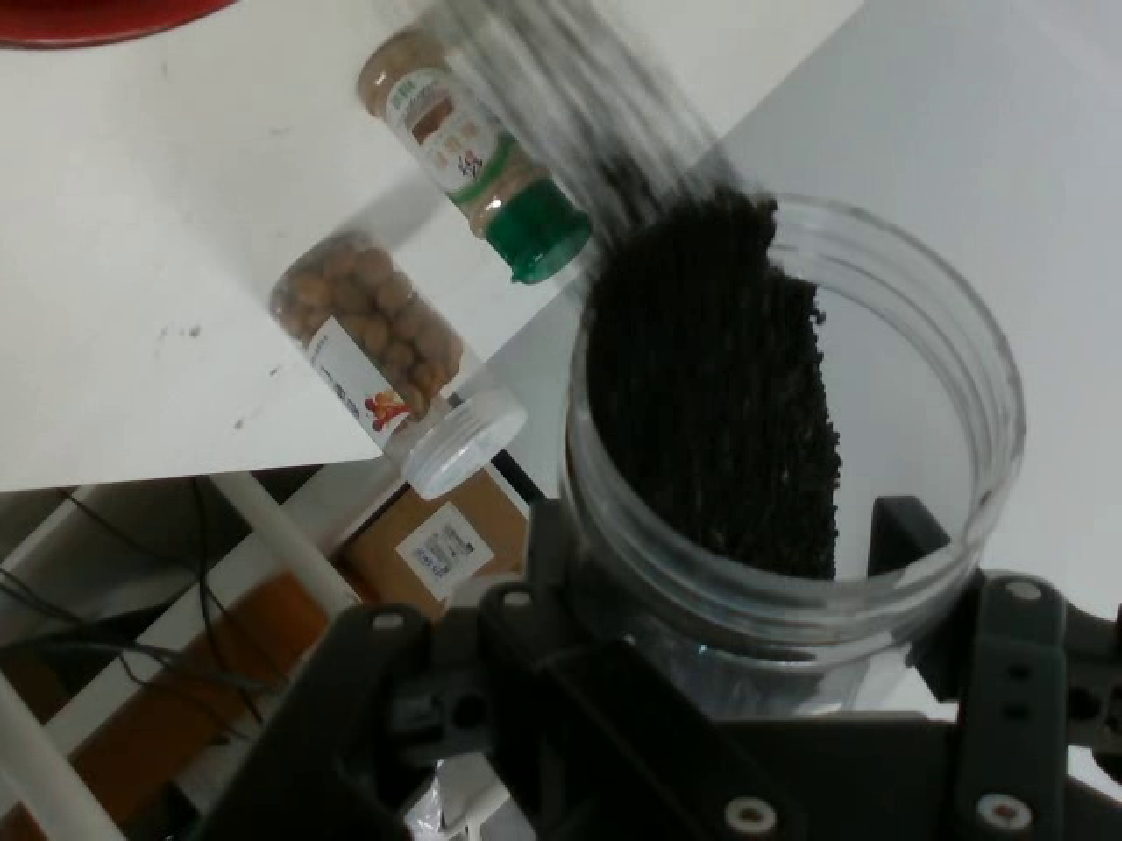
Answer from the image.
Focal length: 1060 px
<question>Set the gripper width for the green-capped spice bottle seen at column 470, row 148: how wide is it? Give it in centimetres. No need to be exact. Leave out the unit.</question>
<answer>3</answer>
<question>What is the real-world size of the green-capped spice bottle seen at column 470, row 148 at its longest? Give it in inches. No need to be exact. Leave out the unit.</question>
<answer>4</answer>
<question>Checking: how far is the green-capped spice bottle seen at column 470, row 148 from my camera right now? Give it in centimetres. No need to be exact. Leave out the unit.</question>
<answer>39</answer>
